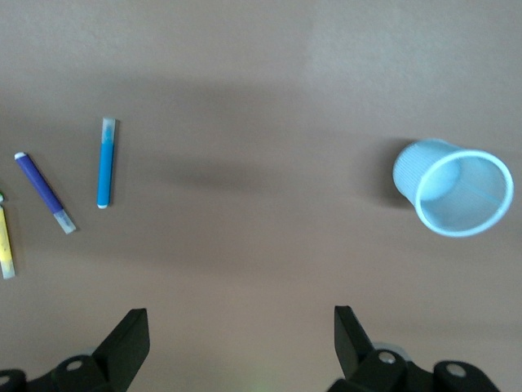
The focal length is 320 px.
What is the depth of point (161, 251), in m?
0.487
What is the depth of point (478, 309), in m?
0.461
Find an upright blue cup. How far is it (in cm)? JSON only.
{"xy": [453, 188], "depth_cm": 39.5}
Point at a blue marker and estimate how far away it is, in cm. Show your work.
Location: (105, 163)
Edges: (102, 208), (110, 118)
Apparent span = sqrt((110 - 102)**2 + (208 - 118)**2) = 90 px
Actual span ~ 13.1 cm
Distance from the camera = focal length * actual span / apparent span = 320 * 13.1 / 90 = 46.6 cm
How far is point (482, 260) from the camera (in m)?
0.432
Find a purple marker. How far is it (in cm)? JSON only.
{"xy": [46, 193], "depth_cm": 46.2}
